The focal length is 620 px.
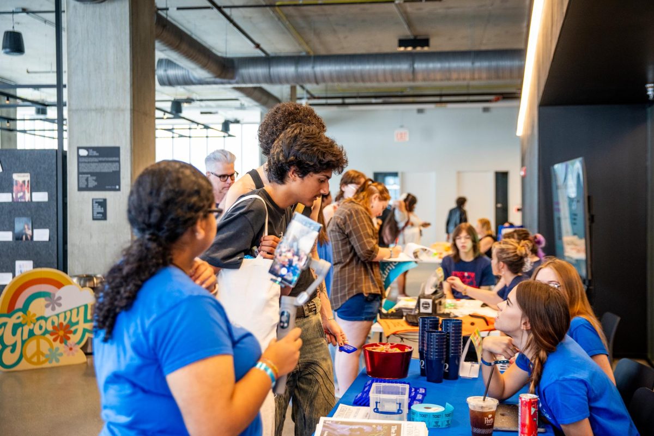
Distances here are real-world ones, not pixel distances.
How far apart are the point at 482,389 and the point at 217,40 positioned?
989 centimetres

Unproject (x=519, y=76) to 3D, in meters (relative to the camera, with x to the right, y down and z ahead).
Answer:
(3.10, -2.28, 9.95)

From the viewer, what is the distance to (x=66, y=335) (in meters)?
5.47

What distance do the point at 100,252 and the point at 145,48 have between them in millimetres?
1975

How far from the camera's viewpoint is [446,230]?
1465 cm

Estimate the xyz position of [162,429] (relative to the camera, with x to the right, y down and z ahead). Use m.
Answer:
(-0.31, 0.39, 1.16)

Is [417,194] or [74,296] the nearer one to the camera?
[74,296]

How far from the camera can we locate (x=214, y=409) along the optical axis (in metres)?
1.12

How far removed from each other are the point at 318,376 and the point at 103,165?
13.6 ft

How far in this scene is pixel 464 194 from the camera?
17.0m

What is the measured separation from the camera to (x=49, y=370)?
5.38 meters

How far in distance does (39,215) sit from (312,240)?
203 inches

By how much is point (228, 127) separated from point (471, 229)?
1358 cm

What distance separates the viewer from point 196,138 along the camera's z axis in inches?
789

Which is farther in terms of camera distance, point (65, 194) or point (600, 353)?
point (65, 194)

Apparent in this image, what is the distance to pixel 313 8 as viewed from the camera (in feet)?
30.0

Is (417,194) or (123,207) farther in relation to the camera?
(417,194)

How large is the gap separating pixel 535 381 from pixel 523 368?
179 millimetres

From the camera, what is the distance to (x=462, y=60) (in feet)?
32.6

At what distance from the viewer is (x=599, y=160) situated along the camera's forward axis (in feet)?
19.0

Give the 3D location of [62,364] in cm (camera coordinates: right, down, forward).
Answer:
(-236, 131, 552)

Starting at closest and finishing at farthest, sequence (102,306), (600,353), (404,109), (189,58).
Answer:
1. (102,306)
2. (600,353)
3. (189,58)
4. (404,109)

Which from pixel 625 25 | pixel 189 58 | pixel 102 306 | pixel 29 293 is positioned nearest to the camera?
pixel 102 306
